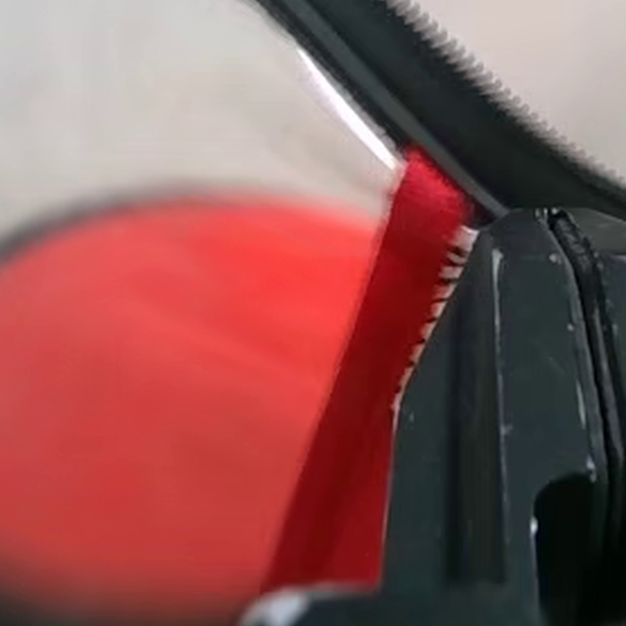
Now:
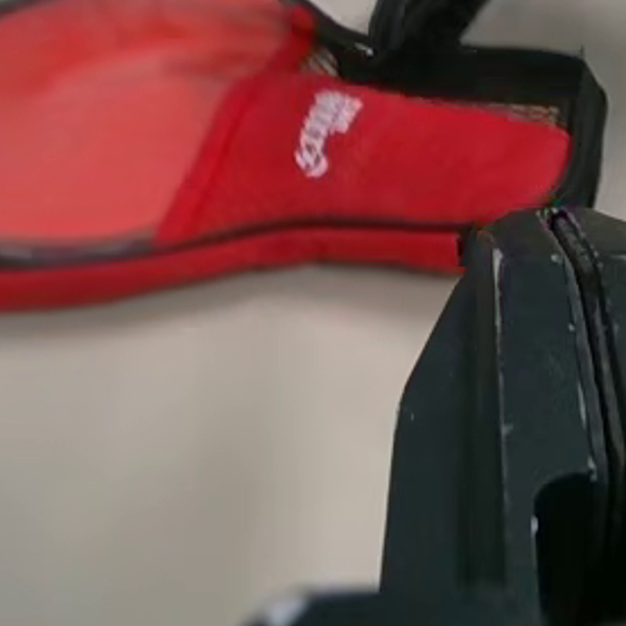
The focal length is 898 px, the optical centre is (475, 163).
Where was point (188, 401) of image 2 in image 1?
out of view
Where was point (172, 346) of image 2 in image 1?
out of view
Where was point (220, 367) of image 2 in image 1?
out of view
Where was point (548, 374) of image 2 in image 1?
on the gripper
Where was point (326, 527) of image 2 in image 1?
out of view
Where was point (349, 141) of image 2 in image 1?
hidden
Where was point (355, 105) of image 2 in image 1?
hidden
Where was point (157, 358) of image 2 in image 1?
out of view
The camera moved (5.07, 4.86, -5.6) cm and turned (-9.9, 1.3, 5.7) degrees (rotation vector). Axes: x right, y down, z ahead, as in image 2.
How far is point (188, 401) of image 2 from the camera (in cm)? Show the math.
In image 1: out of view, so can't triangulate
Depth by eye: about 23.3 cm
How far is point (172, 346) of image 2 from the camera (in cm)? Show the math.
In image 1: out of view, so can't triangulate
Depth by eye: about 24.5 cm
